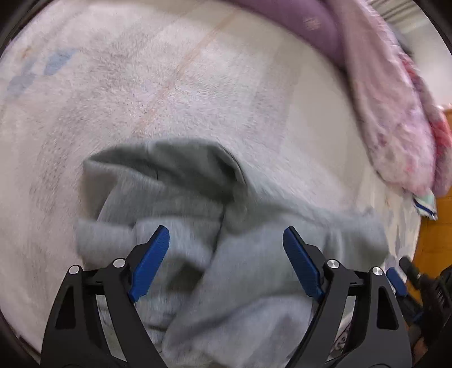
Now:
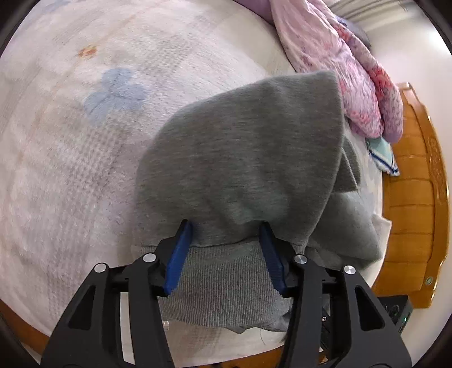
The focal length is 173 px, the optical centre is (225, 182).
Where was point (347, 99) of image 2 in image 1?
[409, 178]
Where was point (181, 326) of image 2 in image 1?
out of view
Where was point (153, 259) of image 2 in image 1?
on the gripper
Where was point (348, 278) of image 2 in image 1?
on the gripper
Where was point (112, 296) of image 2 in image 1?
on the gripper
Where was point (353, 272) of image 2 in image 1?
on the gripper
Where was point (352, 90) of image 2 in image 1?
[416, 166]
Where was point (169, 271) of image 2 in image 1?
on the gripper
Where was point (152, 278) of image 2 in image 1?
on the gripper
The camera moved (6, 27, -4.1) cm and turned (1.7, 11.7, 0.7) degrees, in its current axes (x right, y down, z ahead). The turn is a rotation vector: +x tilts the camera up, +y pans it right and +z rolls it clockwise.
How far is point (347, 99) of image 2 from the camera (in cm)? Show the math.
Same point in image 1: (409, 178)
Lens distortion: too large to triangulate
Depth by eye ≈ 42.5 cm
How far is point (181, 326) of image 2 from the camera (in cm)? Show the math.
Same point in image 1: out of view, so can't triangulate
Depth by eye ≈ 18.1 cm
